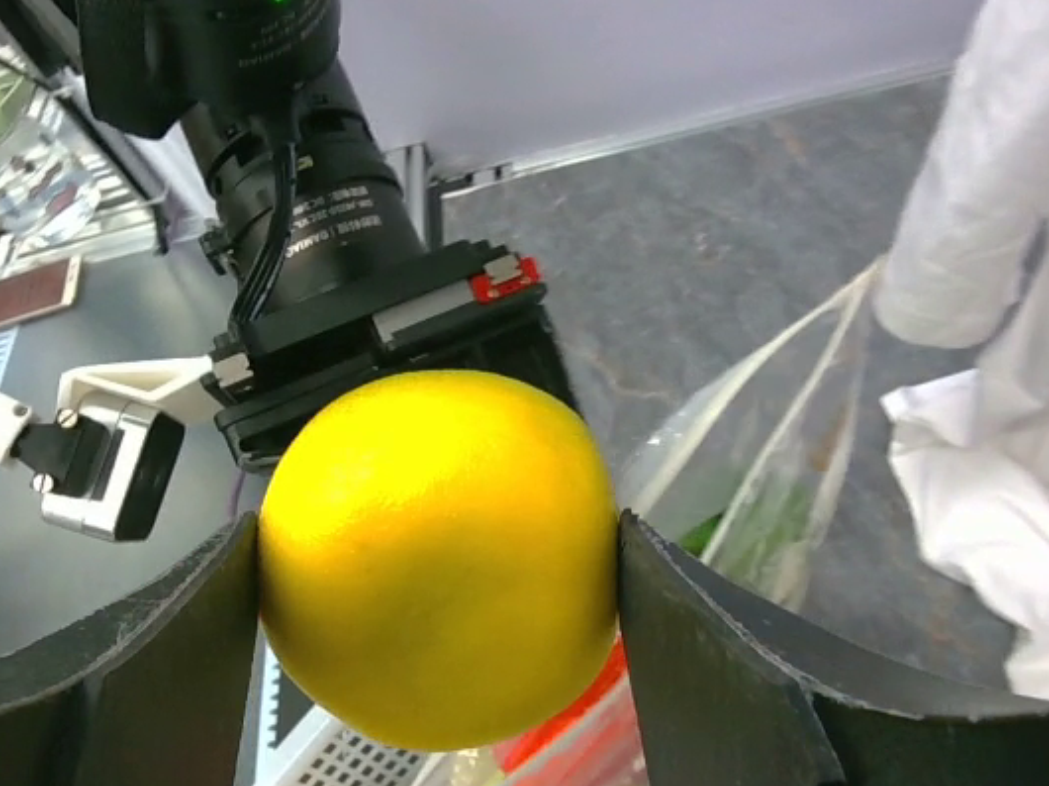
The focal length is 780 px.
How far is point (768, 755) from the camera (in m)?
0.08
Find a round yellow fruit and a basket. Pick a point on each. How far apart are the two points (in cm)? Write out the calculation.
Round yellow fruit: pixel (438, 515), depth ≈ 12.6 cm
Basket: pixel (331, 769), depth ≈ 45.2 cm
Offset across the image ≈ 19.6 cm
Depth offset = 45.2 - 12.6 = 32.6 cm
Total distance = √(offset across the image² + depth offset²) = √(19.6² + 32.6²) = 38.0 cm
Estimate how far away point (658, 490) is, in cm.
23.0
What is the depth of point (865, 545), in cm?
49.9
